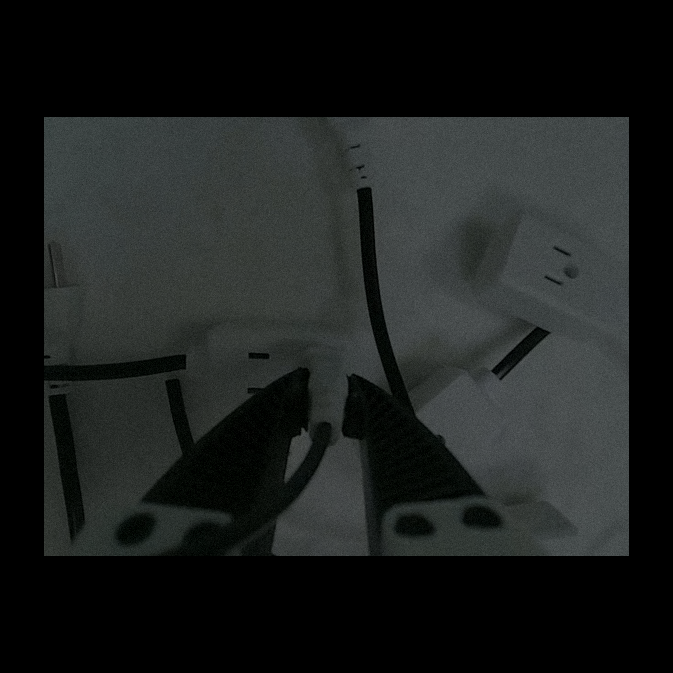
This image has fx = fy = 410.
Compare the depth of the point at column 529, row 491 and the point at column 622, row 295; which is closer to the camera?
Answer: point at column 622, row 295
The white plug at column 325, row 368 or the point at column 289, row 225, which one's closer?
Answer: white plug at column 325, row 368
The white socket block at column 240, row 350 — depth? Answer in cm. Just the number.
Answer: 15.0
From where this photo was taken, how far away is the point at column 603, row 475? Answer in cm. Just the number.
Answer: 16.8
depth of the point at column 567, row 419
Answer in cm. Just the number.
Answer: 16.6
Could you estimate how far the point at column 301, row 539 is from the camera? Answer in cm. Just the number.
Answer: 16.3
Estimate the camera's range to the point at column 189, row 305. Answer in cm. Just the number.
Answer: 15.7
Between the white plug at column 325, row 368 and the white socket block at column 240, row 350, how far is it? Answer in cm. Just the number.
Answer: 3.5
